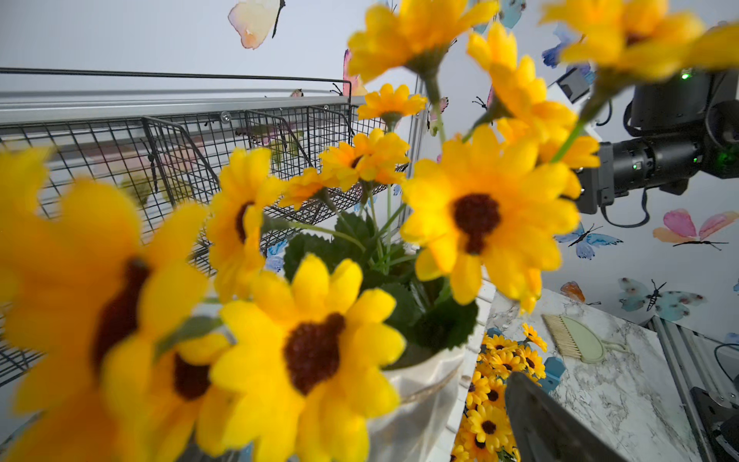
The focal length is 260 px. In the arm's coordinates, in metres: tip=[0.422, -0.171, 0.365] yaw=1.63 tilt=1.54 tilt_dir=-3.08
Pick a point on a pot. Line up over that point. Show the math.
Pot: pixel (420, 399)
Spot straight below the gripper: (373, 381)
Error right in the picture ~ 0.019 m
Error up in the picture ~ 0.000 m
Picture right, in the arm's axes = (cos(yaw), sin(yaw)) = (cos(1.63), sin(1.63)) = (-0.059, 0.998)
Picture up, in the arm's axes = (-sin(yaw), cos(yaw)) = (-0.998, -0.059)
Move = error right * picture right + error up * picture up = 0.019 * (-0.059, 0.998) + 0.000 * (-0.998, -0.059) = (-0.001, 0.019) m
Target = tip + move = (0.422, -0.171) + (-0.001, 0.019) = (0.421, -0.152) m
Length of the move = sqrt((-0.001)**2 + 0.019**2) = 0.019 m
Lined up to begin with (within 0.02 m)? 0.019 < 0.02, so yes
